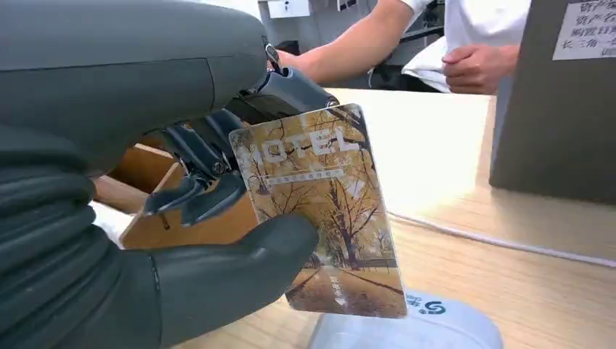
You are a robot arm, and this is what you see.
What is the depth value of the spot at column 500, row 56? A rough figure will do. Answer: 49 centimeters
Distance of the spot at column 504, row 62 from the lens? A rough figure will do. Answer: 49 centimeters
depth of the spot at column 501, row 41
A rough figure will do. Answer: 61 centimeters
